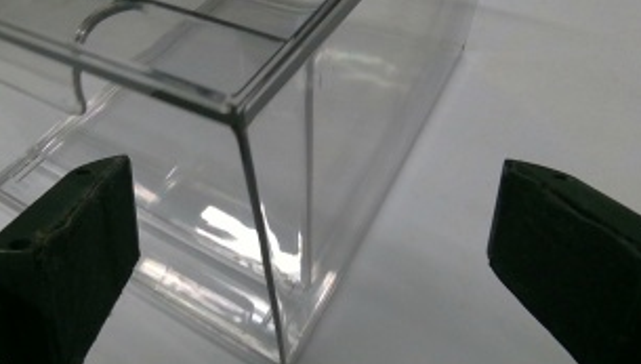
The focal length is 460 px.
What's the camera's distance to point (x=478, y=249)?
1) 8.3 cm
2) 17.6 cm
2
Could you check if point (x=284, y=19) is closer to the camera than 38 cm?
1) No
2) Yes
2
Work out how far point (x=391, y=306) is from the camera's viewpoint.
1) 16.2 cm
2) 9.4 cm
1
